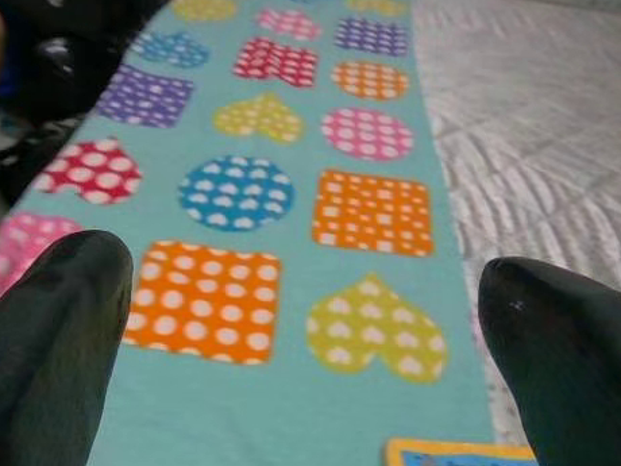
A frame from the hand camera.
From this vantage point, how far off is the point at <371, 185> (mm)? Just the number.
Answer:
677
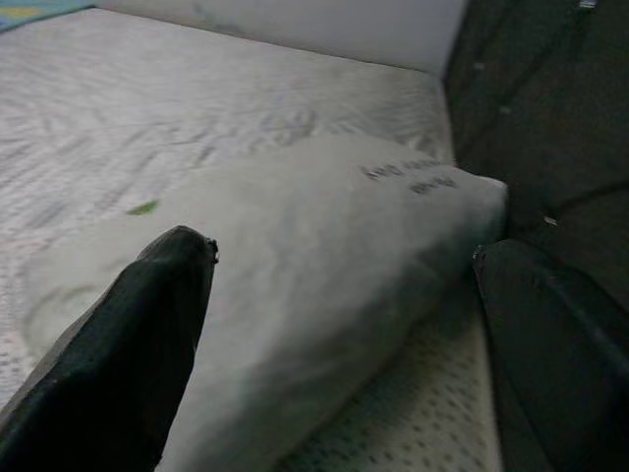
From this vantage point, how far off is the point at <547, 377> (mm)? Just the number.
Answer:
74
